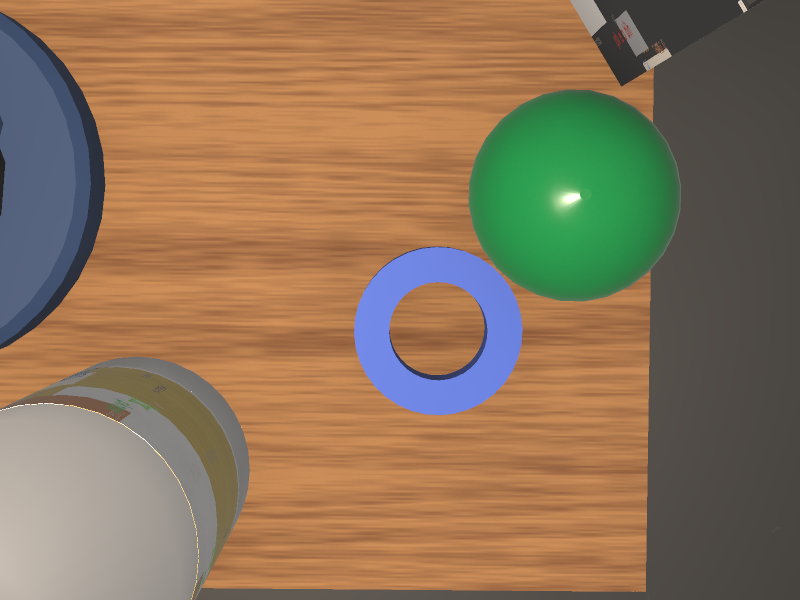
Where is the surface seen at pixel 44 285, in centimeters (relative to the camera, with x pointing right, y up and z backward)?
(-11.2, 0.5, -54.2)

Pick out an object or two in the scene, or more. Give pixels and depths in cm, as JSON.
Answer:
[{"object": "ball", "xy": [574, 195], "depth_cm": 50.9}]

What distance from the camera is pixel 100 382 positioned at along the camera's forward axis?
1.596 feet

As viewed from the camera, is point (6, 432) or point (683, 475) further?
point (683, 475)

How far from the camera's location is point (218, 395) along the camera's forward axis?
0.573 meters

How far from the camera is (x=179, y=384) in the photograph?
1.759 ft

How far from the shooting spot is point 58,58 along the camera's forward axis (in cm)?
56.7

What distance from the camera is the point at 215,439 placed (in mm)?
513

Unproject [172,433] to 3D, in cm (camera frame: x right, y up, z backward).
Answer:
(-6.1, -3.6, -46.2)

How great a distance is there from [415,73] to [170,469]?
0.197 metres

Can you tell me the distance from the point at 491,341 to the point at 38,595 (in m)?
0.241

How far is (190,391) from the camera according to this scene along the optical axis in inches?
21.17

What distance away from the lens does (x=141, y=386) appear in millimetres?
498

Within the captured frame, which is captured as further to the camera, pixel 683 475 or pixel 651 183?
pixel 683 475

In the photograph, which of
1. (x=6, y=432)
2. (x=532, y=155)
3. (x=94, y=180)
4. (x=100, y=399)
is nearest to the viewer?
(x=6, y=432)

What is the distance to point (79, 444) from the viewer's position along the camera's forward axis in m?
0.389

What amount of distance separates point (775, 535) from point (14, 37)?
0.982ft

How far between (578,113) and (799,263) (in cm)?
10.9
